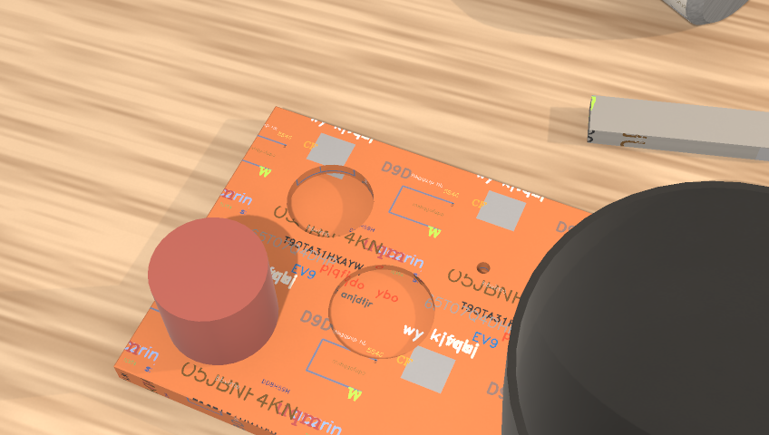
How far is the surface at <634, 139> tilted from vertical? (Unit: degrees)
1°.
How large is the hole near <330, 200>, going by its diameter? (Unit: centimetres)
3.2 cm.
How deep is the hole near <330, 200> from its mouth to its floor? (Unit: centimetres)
0.6 cm.
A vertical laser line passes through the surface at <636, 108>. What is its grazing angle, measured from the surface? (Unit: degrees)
90°.
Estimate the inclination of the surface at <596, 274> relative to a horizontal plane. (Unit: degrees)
88°.
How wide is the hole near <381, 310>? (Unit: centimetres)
3.7 cm.
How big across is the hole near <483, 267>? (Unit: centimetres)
0.5 cm.
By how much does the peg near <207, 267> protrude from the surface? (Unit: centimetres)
3.2 cm.
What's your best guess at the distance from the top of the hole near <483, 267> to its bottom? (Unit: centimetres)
0.6 cm.
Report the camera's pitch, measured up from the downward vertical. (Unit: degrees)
33°.
